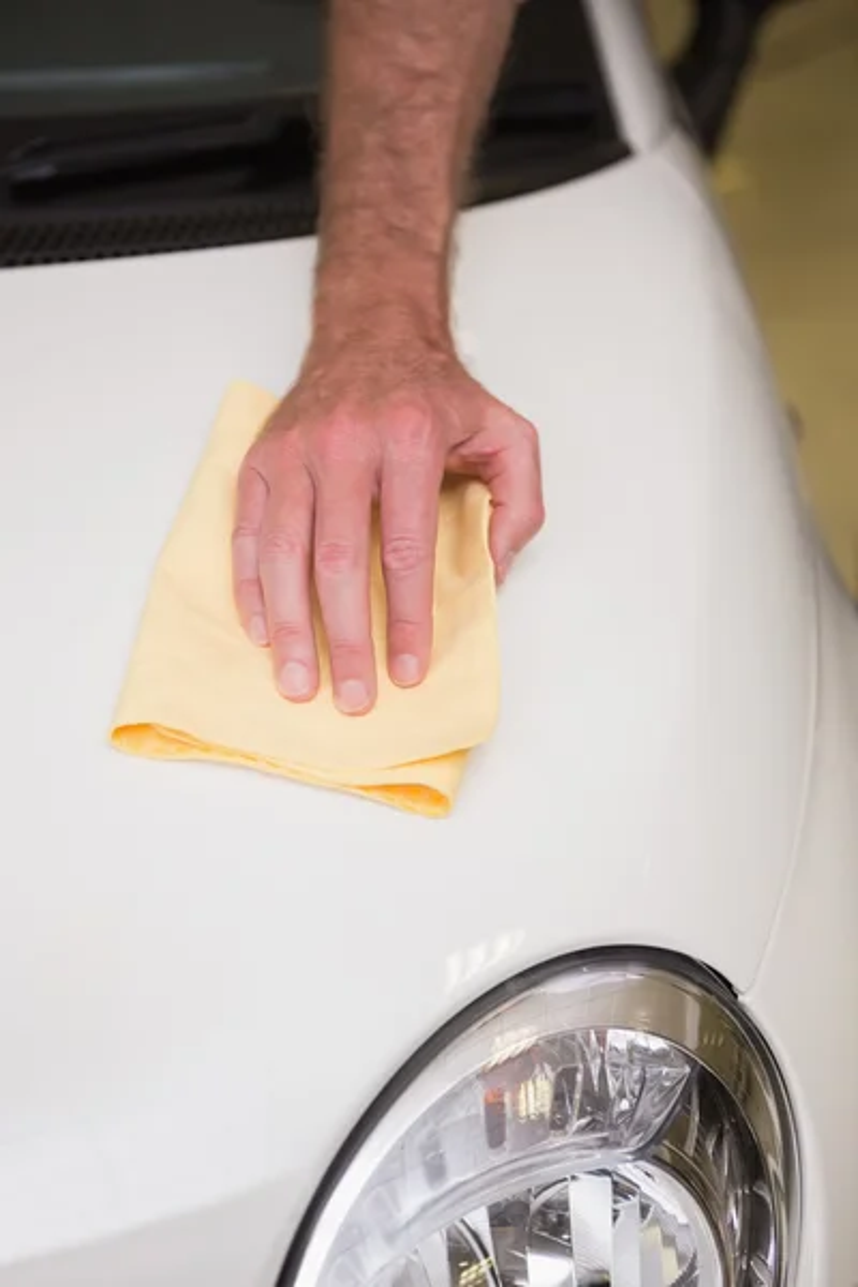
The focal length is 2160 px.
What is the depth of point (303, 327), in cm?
136.0
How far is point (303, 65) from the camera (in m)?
1.51
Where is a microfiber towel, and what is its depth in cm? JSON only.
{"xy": [237, 676], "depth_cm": 120.1}
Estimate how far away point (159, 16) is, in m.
1.52
